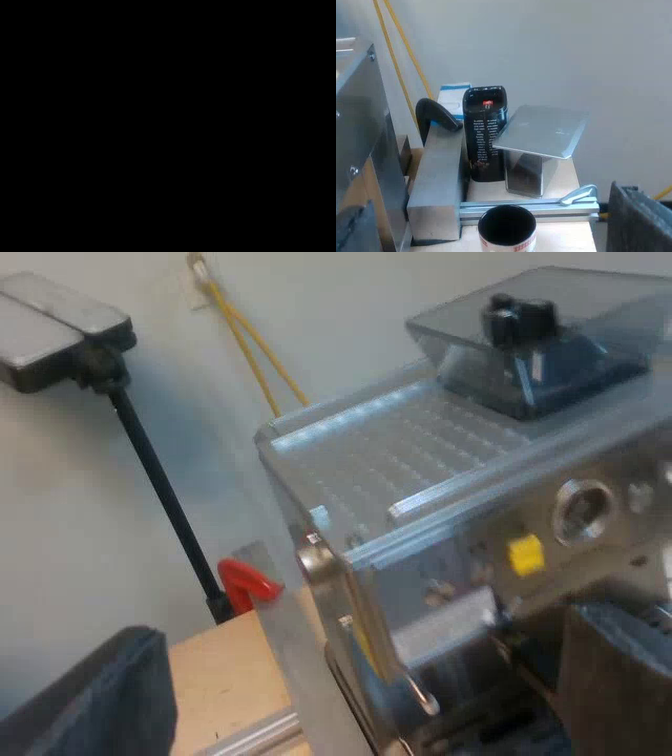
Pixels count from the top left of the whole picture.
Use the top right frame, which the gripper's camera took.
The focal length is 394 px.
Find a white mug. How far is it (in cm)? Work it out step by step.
Position in the image: (507, 247)
Endpoints: (482, 249), (534, 249)
Apparent size = 534 - 482 = 52 px
Physical size ≈ 7.1 cm
Distance from the camera = focal length * physical size / apparent size = 394 * 7.1 / 52 = 53.8 cm
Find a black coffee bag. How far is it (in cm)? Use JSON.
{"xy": [486, 134], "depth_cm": 72.0}
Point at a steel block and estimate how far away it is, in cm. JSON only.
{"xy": [435, 176], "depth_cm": 68.1}
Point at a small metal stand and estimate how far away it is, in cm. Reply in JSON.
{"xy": [539, 137], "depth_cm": 66.5}
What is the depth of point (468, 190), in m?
0.77
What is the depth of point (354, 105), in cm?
45.3
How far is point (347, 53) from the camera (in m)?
0.49
